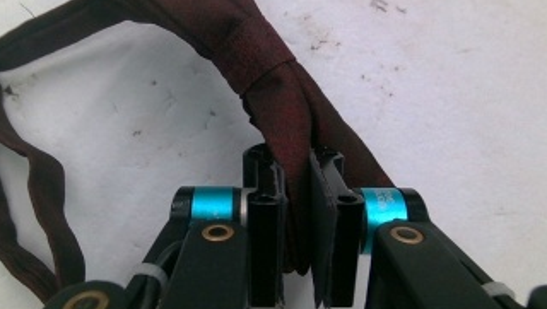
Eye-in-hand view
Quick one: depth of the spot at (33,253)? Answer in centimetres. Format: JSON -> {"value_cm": 11.6}
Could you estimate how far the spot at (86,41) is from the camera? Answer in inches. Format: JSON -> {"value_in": 5.5}
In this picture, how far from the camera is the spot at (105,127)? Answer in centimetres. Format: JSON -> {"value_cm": 13.1}
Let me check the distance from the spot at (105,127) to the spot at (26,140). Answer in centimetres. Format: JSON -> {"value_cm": 2.8}
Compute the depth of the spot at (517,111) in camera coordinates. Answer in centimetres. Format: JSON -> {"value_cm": 14.6}
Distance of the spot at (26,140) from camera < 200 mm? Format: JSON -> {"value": true}
